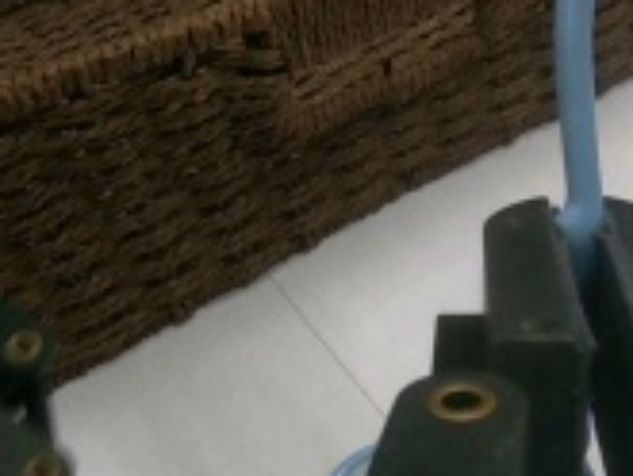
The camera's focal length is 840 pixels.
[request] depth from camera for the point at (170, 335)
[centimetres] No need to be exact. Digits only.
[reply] 32
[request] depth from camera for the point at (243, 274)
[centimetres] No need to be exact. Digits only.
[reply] 32
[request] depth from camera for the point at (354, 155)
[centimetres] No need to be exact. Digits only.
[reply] 32
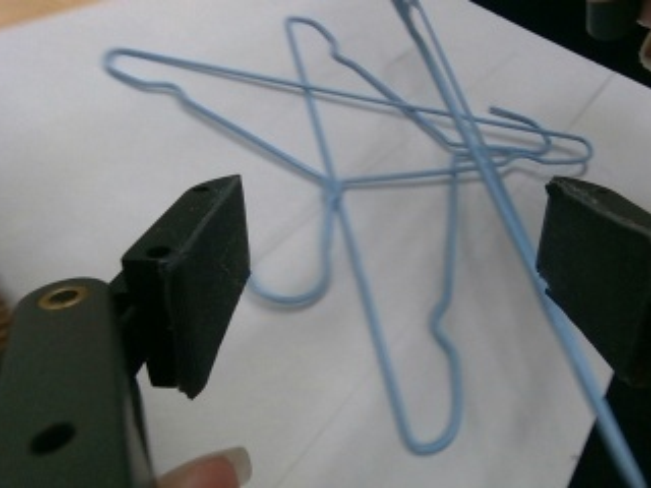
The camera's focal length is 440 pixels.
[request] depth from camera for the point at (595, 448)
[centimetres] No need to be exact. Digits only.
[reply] 22
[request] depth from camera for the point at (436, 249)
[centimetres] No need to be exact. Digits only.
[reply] 28
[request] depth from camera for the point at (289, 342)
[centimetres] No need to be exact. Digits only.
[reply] 24
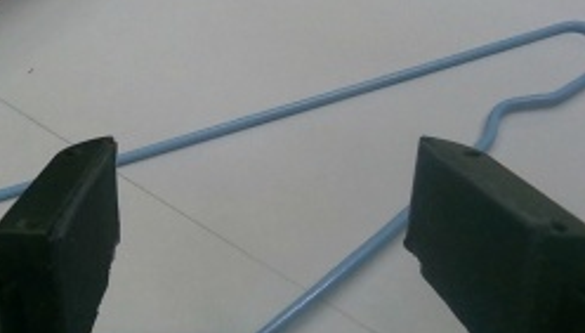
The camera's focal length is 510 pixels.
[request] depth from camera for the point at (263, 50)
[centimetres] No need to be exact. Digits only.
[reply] 26
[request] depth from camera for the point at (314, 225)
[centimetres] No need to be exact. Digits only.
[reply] 20
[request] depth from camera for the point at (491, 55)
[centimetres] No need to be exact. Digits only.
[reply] 25
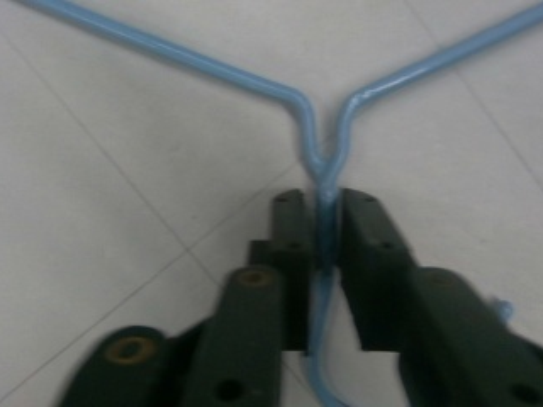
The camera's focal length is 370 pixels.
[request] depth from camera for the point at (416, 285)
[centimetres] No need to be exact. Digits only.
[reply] 6
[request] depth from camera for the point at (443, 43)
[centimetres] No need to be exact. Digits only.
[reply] 10
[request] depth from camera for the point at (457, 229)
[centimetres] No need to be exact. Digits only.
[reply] 10
